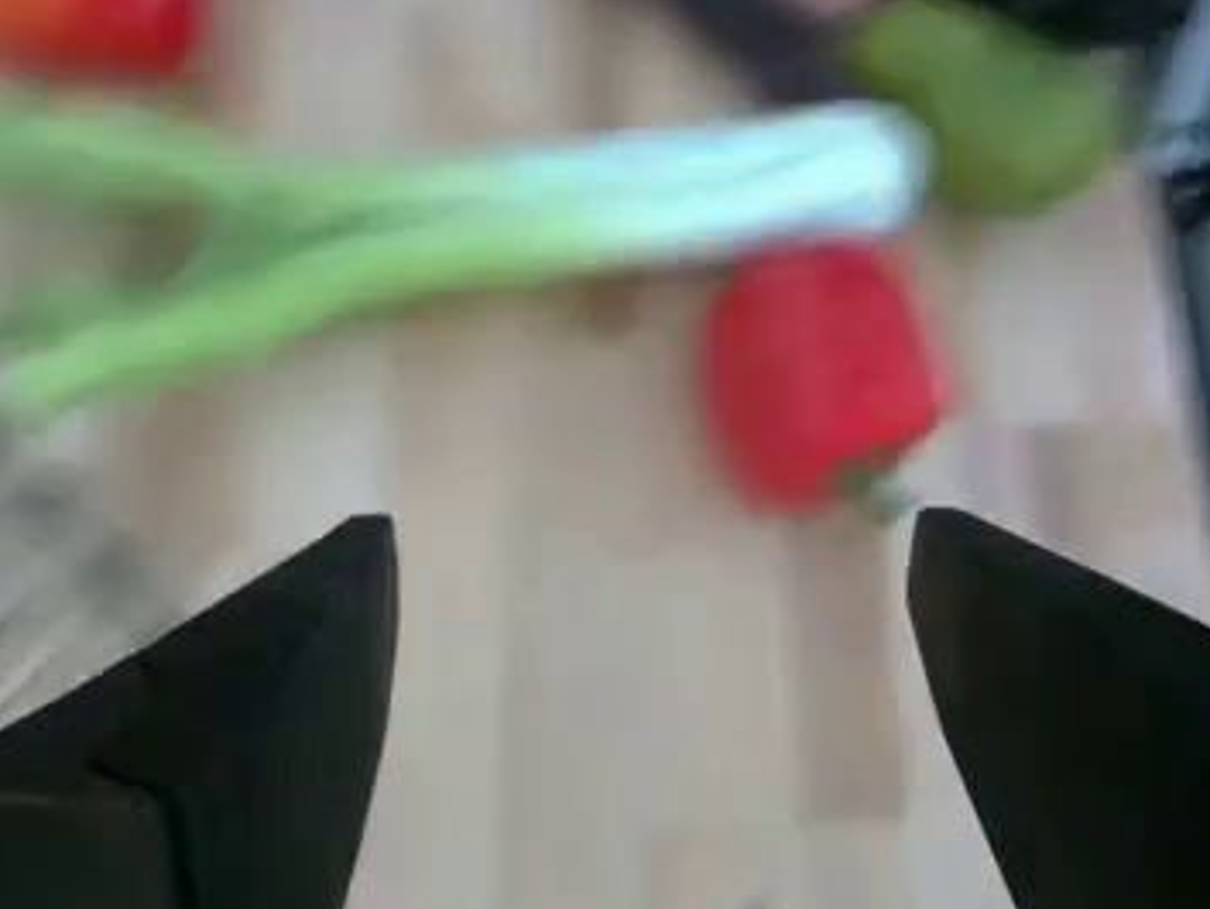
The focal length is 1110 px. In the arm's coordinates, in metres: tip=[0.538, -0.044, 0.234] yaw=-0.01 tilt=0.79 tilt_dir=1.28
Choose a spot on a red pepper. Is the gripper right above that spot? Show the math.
Red pepper: at (820, 375)
Where the gripper would land: (377, 748)
Offset right in the image ≈ 0.116 m
Offset up in the image ≈ 0.101 m
Image right, in the arm's axes = (cos(yaw), sin(yaw)) = (cos(-0.01), sin(-0.01)) = (1.000, -0.010)
Image up, in the arm's axes = (-sin(yaw), cos(yaw)) = (0.010, 1.000)
Move = offset right × image right + offset up × image up = 0.116 × (1.000, -0.010) + 0.101 × (0.010, 1.000) = (0.117, 0.100) m
Target = tip + move = (0.538, -0.044) + (0.117, 0.100) = (0.655, 0.056) m
Length of the move = √(0.117² + 0.100²) = 0.154 m
Lined up (within 0.02 m)? 0.154 ≥ 0.02, so no
